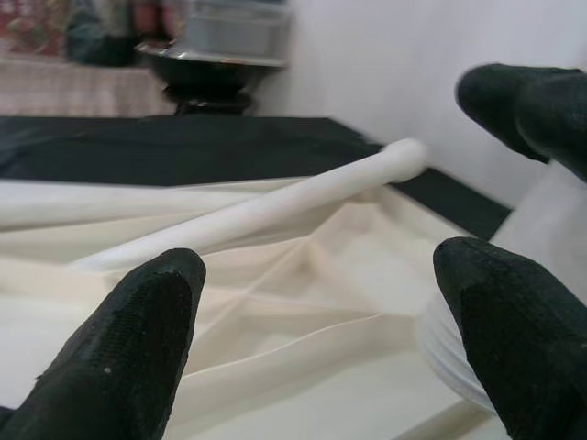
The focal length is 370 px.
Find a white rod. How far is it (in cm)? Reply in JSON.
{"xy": [400, 160], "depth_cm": 43.3}
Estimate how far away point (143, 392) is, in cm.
6.4
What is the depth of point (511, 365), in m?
0.069
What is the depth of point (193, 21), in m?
0.895
